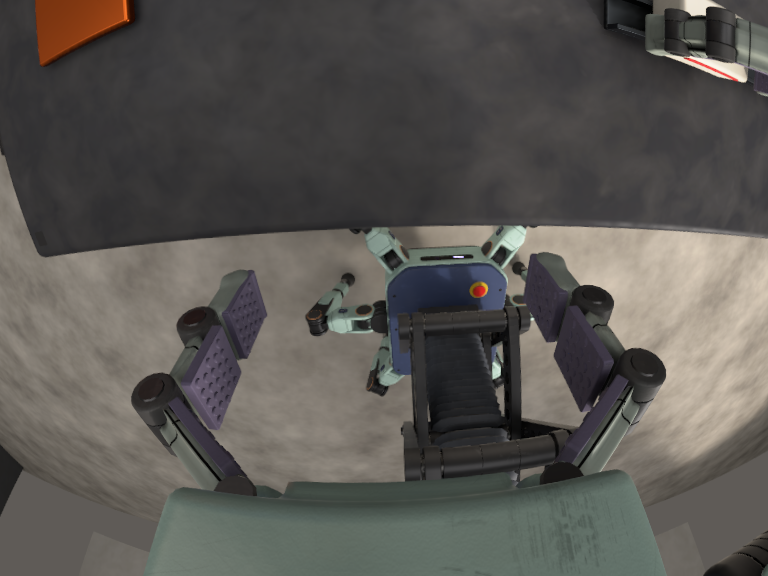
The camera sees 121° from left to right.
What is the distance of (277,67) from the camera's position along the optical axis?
0.204 metres

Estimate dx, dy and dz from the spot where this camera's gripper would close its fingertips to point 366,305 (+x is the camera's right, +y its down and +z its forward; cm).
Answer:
(-5.2, 5.0, 87.1)

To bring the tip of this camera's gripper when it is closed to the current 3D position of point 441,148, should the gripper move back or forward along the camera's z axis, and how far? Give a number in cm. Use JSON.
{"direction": "forward", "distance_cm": 9.7}

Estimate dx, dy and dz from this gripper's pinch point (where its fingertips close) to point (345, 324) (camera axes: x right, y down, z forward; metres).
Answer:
(-0.110, 0.102, 0.856)

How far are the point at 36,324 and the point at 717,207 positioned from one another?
258.2cm

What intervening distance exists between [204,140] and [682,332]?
2041mm

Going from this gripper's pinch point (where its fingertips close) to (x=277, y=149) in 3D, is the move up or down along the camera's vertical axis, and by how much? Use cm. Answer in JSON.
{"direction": "up", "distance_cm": 9.6}

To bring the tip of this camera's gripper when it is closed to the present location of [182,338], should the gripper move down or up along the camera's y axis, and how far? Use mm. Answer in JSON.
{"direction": "down", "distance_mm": 18}

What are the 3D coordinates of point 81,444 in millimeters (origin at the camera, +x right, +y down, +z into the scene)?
(-2594, 1342, 2142)

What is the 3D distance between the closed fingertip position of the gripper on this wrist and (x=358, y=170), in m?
0.136

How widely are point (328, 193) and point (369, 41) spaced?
11.2 cm

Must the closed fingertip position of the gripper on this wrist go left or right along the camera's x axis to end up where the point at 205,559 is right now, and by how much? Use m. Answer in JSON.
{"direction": "left", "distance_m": 0.029}

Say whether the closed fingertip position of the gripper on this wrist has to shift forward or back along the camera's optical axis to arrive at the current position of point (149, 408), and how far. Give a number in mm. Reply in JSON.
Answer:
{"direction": "back", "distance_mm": 63}

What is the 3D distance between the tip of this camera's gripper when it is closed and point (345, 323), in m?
0.866

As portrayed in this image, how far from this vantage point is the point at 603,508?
1.54 inches

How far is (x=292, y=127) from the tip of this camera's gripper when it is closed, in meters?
0.155

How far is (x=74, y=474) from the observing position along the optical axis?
2663 mm

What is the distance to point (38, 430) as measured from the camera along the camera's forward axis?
216.0cm

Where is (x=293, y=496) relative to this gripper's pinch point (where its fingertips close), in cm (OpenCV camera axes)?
(-1.8, 3.5, -8.9)

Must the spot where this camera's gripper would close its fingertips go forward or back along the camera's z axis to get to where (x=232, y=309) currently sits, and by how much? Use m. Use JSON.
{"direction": "back", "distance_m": 0.025}
